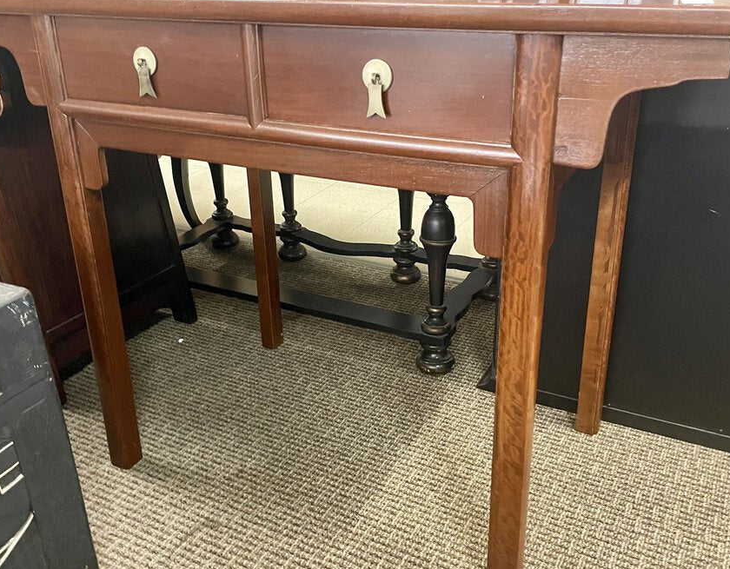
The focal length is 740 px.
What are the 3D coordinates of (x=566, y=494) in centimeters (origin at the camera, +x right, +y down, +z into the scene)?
(34, 36, 126)

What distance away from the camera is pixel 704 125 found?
45.7 inches

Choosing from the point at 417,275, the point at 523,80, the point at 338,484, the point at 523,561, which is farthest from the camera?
the point at 417,275

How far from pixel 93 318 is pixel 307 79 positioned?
0.60 m

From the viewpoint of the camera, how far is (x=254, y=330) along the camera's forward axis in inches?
72.5

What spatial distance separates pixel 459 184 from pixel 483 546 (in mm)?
614

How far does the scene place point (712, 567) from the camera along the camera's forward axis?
110cm

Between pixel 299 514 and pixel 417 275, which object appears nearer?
pixel 299 514

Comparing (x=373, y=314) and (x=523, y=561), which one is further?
(x=373, y=314)

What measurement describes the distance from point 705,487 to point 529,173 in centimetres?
78

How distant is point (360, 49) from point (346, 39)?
0.06 feet

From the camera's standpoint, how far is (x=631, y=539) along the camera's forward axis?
1.16 meters

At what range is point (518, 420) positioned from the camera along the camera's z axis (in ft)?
2.99

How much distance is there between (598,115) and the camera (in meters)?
0.74

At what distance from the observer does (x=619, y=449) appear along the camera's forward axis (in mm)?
1368

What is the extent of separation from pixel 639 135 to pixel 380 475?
727 mm

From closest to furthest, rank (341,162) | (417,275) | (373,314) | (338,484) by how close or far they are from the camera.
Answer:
(341,162) → (338,484) → (373,314) → (417,275)

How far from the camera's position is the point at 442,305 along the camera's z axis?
1.62m

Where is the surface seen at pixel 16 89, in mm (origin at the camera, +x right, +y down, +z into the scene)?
(-636, -357, 1338)

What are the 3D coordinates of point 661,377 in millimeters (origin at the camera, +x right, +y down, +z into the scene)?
(542, 170, 1352)

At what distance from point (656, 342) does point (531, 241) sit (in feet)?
2.09

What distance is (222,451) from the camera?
1380 mm

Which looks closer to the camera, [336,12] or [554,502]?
[336,12]
